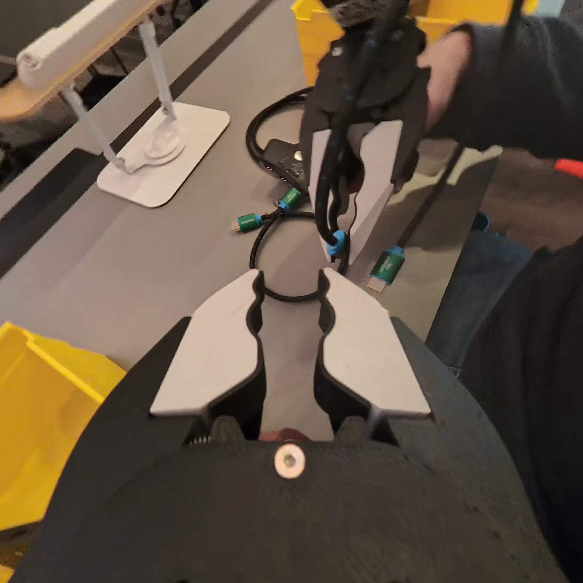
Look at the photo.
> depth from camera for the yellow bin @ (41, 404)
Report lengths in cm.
25.8 centimetres.
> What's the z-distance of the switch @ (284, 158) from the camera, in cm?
33.4 centimetres.
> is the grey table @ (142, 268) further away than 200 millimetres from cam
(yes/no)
Yes.
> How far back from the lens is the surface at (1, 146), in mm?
1332 millimetres.
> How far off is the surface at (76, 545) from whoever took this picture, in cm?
3.9 centimetres.
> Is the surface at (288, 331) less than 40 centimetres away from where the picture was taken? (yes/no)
Yes.
